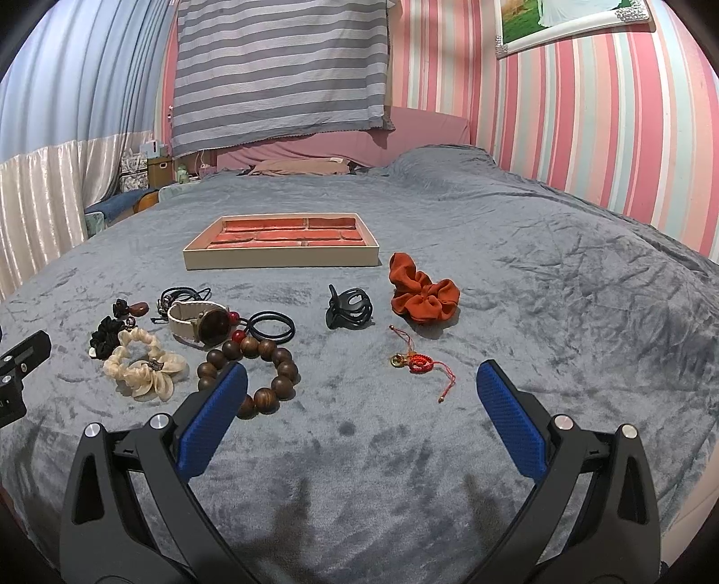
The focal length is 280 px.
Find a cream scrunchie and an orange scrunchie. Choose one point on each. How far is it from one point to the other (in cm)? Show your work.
Cream scrunchie: pixel (144, 369), depth ≈ 18.0 cm
Orange scrunchie: pixel (423, 298), depth ≈ 31.6 cm
Offset in the image plane ≈ 26.7 cm
Depth offset = 31.6 - 18.0 = 13.6 cm
Total distance = √(offset in the image plane² + depth offset²) = √(26.7² + 13.6²) = 30.0 cm
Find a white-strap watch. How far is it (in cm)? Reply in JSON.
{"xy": [198, 322], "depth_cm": 24.2}
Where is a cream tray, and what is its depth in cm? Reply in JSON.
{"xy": [281, 259], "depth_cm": 42.2}
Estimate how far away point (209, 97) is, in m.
1.53
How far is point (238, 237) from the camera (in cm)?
55.5
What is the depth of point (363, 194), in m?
1.08
